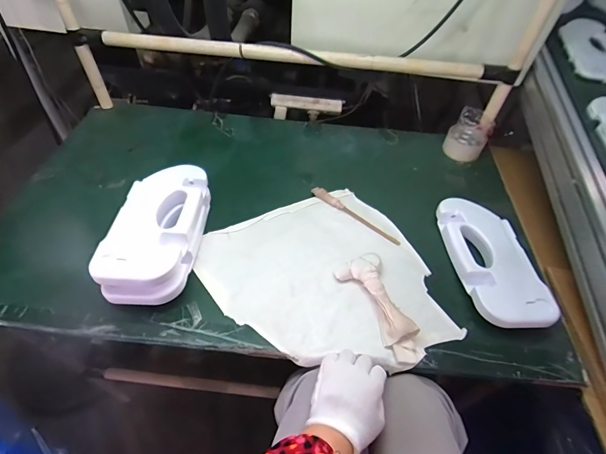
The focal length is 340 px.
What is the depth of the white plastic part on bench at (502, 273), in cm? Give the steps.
Edges: (451, 198), (530, 328)
Actual size ≈ 26.7 cm
Size in pixels = √((530 − 451)² + (328 − 198)²) = 152 px
Depth = focal length × actual size ÷ size in pixels = 340 × 26.7 ÷ 152 = 59.7 cm
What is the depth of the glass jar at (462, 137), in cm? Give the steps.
Edges: (481, 110), (453, 160)
Actual size ≈ 13.5 cm
Size in pixels = √((481 − 453)² + (160 − 110)²) = 57 px
Depth = focal length × actual size ÷ size in pixels = 340 × 13.5 ÷ 57 = 80.5 cm
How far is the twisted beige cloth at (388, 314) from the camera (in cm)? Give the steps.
Edges: (351, 261), (420, 359)
Actual size ≈ 18.9 cm
Size in pixels = √((420 − 351)² + (359 − 261)²) = 120 px
Depth = focal length × actual size ÷ size in pixels = 340 × 18.9 ÷ 120 = 53.5 cm
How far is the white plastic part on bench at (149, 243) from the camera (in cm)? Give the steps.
Edges: (190, 164), (119, 304)
Actual size ≈ 26.5 cm
Size in pixels = √((190 − 119)² + (304 − 164)²) = 157 px
Depth = focal length × actual size ÷ size in pixels = 340 × 26.5 ÷ 157 = 57.4 cm
